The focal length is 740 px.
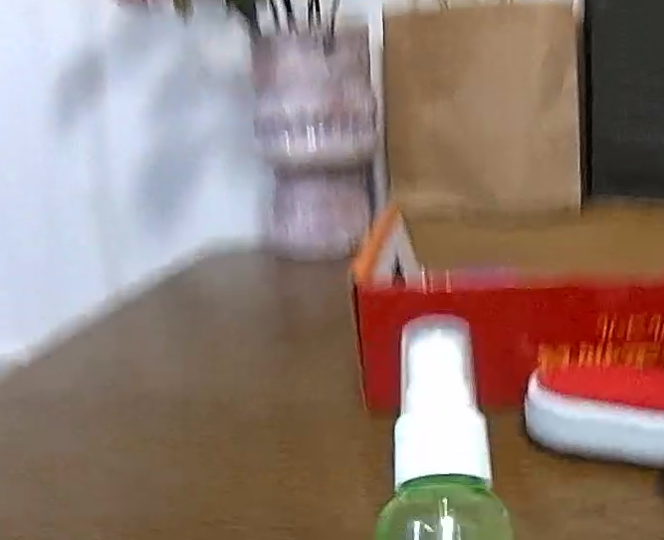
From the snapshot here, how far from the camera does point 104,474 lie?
34.2 centimetres

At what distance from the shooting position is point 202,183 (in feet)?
3.03

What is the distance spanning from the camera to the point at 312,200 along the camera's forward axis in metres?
0.77

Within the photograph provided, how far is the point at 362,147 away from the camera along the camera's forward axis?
0.77 m

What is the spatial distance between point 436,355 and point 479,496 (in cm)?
3.2

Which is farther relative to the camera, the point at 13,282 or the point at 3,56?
the point at 13,282

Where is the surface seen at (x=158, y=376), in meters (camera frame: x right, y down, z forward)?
(-0.113, 0.065, 0.470)

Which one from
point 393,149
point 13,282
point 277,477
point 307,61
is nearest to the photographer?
point 277,477

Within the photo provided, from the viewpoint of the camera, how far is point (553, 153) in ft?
2.36

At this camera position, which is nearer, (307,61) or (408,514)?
(408,514)

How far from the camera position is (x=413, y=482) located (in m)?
0.14

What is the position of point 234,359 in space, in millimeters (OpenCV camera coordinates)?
(-65, 57, 485)

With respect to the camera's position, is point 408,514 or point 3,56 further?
point 3,56

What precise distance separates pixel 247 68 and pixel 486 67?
29.3 cm

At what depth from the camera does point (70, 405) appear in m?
0.43

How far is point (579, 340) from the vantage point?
1.147 feet

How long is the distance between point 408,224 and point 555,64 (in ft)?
0.90

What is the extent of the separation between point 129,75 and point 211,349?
0.54m

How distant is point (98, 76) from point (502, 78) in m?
0.52

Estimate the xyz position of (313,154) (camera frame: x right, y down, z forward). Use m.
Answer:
(-0.021, -0.116, 0.746)

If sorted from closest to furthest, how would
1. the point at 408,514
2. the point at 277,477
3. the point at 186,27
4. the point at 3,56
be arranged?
the point at 408,514 < the point at 277,477 < the point at 186,27 < the point at 3,56

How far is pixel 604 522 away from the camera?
260 millimetres

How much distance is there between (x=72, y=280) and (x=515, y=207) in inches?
24.45
